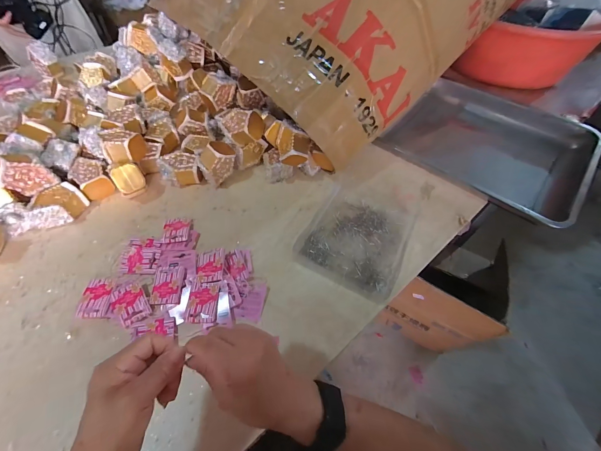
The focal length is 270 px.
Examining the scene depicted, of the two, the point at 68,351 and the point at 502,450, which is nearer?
the point at 68,351

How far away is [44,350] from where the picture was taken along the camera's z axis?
1.319 feet

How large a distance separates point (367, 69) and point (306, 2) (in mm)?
162

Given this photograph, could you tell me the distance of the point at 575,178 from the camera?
0.791 meters

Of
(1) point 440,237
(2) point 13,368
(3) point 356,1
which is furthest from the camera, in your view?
(1) point 440,237

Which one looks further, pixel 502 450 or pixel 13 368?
pixel 502 450

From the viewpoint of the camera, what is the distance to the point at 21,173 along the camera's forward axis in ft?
1.576

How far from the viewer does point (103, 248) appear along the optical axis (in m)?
0.499

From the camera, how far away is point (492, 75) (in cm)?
96.7

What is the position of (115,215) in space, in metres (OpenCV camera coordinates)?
(-0.369, -0.020, 0.548)

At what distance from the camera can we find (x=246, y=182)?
0.616 metres

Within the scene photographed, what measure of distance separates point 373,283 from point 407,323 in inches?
34.18

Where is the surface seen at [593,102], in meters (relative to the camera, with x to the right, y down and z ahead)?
(1.212, -0.508, 1.135)

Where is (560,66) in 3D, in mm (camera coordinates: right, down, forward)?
(870, -533, 917)

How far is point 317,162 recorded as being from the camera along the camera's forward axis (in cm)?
61.2

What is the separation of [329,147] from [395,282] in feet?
0.892

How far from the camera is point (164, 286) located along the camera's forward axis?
17.65 inches

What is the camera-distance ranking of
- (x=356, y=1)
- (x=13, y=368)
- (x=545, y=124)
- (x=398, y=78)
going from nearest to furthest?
(x=13, y=368)
(x=356, y=1)
(x=398, y=78)
(x=545, y=124)

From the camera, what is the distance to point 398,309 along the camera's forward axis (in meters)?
1.140

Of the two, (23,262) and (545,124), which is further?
(545,124)

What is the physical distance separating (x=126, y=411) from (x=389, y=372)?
1307 millimetres

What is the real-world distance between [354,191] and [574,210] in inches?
22.27

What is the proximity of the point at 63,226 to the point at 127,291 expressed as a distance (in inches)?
8.38
